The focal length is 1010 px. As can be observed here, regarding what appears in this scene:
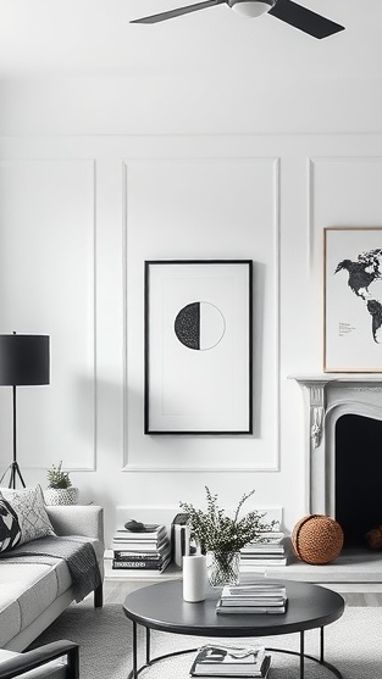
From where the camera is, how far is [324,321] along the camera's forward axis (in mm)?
6378

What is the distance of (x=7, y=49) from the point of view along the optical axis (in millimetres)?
5933

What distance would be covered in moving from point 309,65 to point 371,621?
3.30m

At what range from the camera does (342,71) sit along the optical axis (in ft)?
20.7

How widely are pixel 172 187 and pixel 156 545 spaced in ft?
7.40

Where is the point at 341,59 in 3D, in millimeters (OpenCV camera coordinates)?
(891, -1660, 6069)

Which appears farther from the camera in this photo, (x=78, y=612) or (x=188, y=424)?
(x=188, y=424)

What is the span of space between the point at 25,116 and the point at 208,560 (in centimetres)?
356

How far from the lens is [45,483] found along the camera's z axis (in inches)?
256

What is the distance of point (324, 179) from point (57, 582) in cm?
314

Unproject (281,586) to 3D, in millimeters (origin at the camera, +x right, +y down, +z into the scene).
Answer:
(365, 1004, 4054)

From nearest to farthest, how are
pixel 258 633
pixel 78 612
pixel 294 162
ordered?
pixel 258 633, pixel 78 612, pixel 294 162

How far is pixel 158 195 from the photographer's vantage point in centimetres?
653

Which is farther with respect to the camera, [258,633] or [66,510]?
[66,510]

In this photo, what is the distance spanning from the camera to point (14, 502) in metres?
5.09

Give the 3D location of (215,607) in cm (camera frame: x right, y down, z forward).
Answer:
(9, 105, 390)

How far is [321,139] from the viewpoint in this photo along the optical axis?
21.1 ft

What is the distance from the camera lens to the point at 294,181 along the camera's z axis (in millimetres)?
6452

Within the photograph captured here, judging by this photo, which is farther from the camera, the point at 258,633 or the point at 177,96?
the point at 177,96

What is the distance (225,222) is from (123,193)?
67 cm

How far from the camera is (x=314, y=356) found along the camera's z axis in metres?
6.44

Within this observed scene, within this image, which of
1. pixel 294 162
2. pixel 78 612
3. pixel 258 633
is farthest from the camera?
pixel 294 162

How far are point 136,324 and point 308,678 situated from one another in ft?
9.63
